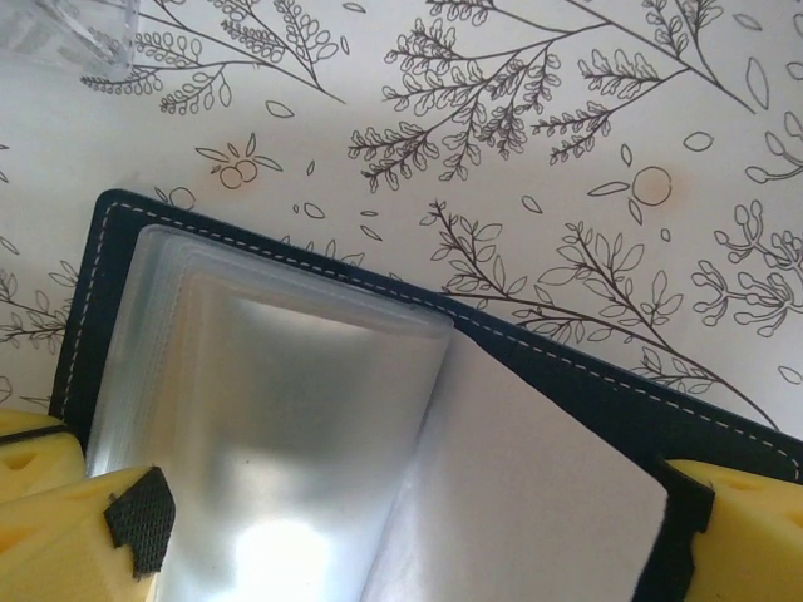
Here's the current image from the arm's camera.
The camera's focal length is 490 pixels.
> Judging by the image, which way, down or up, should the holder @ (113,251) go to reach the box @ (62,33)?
up
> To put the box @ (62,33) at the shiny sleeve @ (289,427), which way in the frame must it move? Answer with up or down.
down
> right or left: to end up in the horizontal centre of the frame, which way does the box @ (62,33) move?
right
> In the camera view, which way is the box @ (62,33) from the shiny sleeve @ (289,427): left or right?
left
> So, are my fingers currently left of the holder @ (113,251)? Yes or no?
no
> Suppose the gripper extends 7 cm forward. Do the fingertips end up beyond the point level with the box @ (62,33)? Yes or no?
yes
